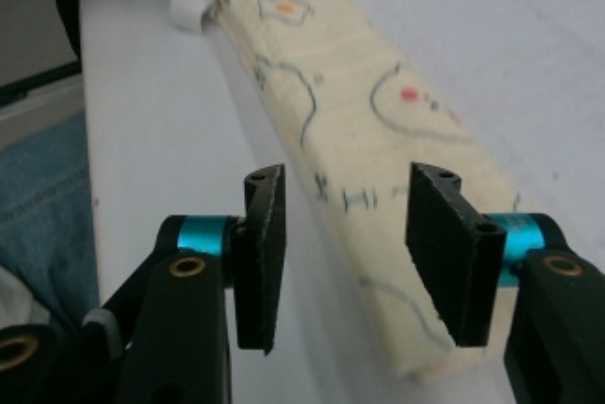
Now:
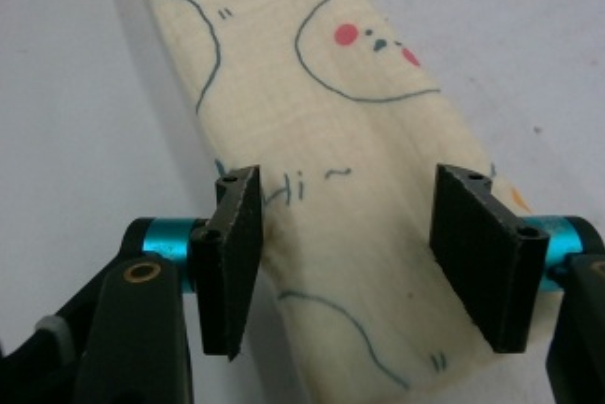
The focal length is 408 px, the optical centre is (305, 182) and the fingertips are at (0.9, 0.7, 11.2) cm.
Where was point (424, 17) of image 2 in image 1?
[465, 91]
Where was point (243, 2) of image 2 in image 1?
[332, 72]
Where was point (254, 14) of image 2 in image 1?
[341, 79]
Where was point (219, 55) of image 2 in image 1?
[315, 105]
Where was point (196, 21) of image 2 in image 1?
[298, 84]
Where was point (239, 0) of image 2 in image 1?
[329, 70]
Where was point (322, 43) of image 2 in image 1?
[390, 99]
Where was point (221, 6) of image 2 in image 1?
[316, 74]
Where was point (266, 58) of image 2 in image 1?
[349, 108]
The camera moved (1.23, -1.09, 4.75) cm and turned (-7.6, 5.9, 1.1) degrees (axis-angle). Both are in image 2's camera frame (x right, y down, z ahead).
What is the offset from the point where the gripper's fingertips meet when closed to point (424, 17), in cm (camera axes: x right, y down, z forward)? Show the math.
Match in image 1: (465, 91)
Lens distortion: small
Corrected for the turn = (465, 91) rotated by (7.6, -5.9, -1.1) degrees = (421, 34)
Parallax in y = 34 - 17 = 17 px
Pixels from centre = 34 - 182 = -148 px
Depth = (focal length * move down - pixels from centre * move ahead) / parallax = (408 * (-1.09) - (-148) * 4.75) / 17 = (-444.72 - (-703)) / 17 = 258.28 / 17 = 15.2 cm
Right of the camera = (x - centre x) * depth / focal length = (424 - 305) * 15.2 / 408 = 4.4 cm
Down from the camera = (y - centre y) * depth / focal length = (17 - 182) * 15.2 / 408 = -6.1 cm
From the fingertips = (right, down, depth) - fingertips = (4.4, -6.1, 15.2) - (0.9, 0.7, 11.2) = (3.5, -6.8, 4.0) cm
Is that point where the fingertips would close? no
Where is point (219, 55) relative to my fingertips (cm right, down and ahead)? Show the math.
Match in image 1: (315, 105)
Lens distortion: small
Corrected for the turn = (315, 105) rotated by (7.6, -5.9, -1.1) degrees = (270, 47)
Parallax in x = 270 - 219 = 51 px
Pixels from centre = 270 - 305 = -35 px
Depth = (focal length * move right - pixels from centre * move ahead) / parallax = (408 * 1.23 - (-35) * 4.75) / 51 = (501.84 - (-166.25)) / 51 = 668.09 / 51 = 13.1 cm
Right of the camera = (x - centre x) * depth / focal length = (219 - 305) * 13.1 / 408 = -2.8 cm
Down from the camera = (y - centre y) * depth / focal length = (55 - 182) * 13.1 / 408 = -4.1 cm
From the fingertips = (right, down, depth) - fingertips = (-2.8, -4.1, 13.1) - (0.9, 0.7, 11.2) = (-3.7, -4.8, 1.9) cm
Is that point where the fingertips would close? no
